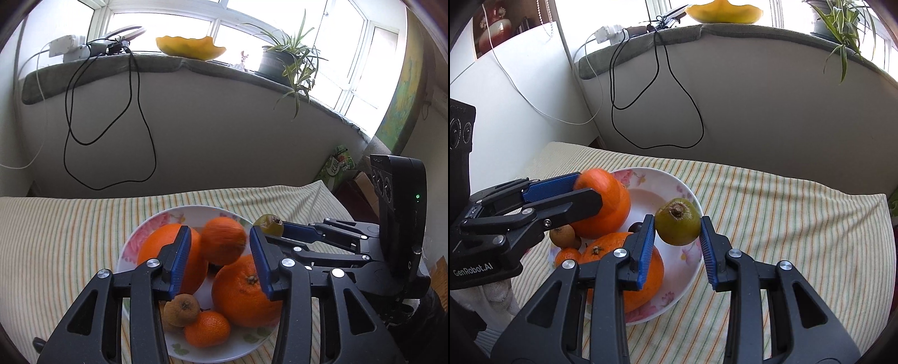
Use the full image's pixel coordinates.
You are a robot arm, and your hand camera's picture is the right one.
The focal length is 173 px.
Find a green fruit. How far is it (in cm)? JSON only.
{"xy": [677, 222], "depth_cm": 10.3}
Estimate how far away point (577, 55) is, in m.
0.419
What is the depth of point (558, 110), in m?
0.448
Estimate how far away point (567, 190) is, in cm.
12.6
